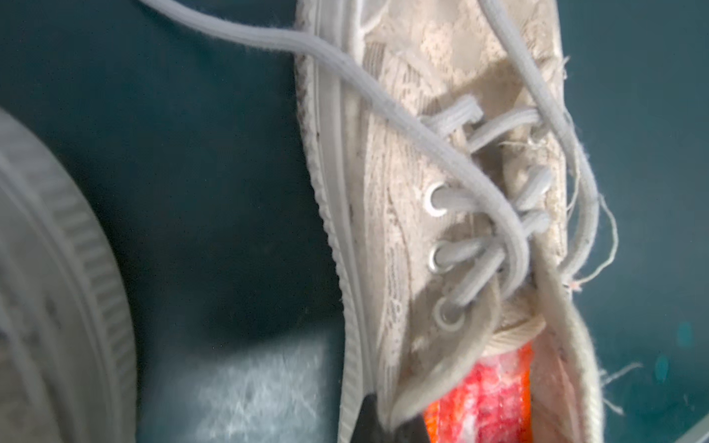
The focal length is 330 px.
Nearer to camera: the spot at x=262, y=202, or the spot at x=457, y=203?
The spot at x=457, y=203 is nearer the lens.
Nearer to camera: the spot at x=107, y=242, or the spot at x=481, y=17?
The spot at x=481, y=17 is nearer the lens.
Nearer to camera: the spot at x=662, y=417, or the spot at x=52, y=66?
The spot at x=52, y=66 is nearer the lens.
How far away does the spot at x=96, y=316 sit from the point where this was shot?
Looks like 10.4 centimetres.
